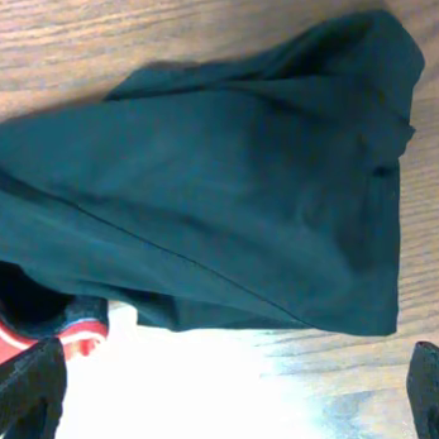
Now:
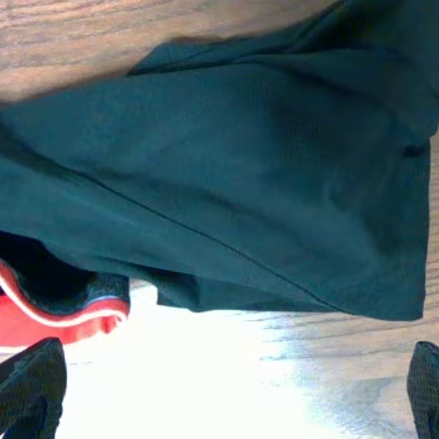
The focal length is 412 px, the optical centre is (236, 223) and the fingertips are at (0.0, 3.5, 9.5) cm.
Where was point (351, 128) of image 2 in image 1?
[322, 149]
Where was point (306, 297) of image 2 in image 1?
[283, 316]
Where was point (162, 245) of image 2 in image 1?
[142, 267]
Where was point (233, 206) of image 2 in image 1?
[210, 228]
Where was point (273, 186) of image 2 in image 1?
[249, 208]
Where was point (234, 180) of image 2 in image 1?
[212, 203]
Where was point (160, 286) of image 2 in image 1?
[139, 307]
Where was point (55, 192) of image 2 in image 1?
[33, 217]
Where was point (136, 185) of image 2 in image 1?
[114, 208]
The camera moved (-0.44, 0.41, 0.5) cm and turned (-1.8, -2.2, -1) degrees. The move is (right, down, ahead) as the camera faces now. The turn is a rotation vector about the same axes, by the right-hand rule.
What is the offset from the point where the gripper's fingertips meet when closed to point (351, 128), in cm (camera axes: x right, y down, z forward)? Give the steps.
Match in image 1: (322, 149)
Lens distortion: small
Corrected for the turn = (322, 149) rotated by (1.8, 2.2, 1) degrees = (341, 137)
Disparity in x = 341 − 351 = -10 px
Pixels from centre = 341 − 236 = 105 px
Depth = (focal length × move right − pixels from centre × move ahead) ÷ disparity = (412 × (-0.44) − 105 × 0.5) ÷ (-10) = (-181.28 − 52.5) ÷ (-10) = -233.78 ÷ (-10) = 23.4 cm
Right of the camera = (x − centre x) × depth ÷ focal length = (351 − 236) × 23.4 ÷ 412 = 6.5 cm
Down from the camera = (y − centre y) × depth ÷ focal length = (128 − 223) × 23.4 ÷ 412 = -5.4 cm
From the fingertips = (right, down, depth) − fingertips = (6.5, -5.4, 23.4) − (0.0, 3.5, 9.5) = (6.5, -8.9, 13.9) cm
Is that point where the fingertips would close? no
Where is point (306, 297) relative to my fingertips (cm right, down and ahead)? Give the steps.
Match in image 1: (283, 316)
Lens distortion: small
Corrected for the turn = (283, 316) rotated by (1.8, 2.2, 1) degrees = (297, 304)
Disparity in x = 297 − 306 = -9 px, too small to triangulate
Estimated depth ≈ 23.3 cm
Right of the camera = (x − centre x) × depth ÷ focal length = (306 − 236) × 23.3 ÷ 412 = 4.0 cm
Down from the camera = (y − centre y) × depth ÷ focal length = (297 − 223) × 23.3 ÷ 412 = 4.2 cm
From the fingertips = (right, down, depth) − fingertips = (4.0, 4.2, 23.3) − (0.0, 3.5, 9.5) = (4.0, 0.7, 13.8) cm
Is that point where the fingertips would close? no
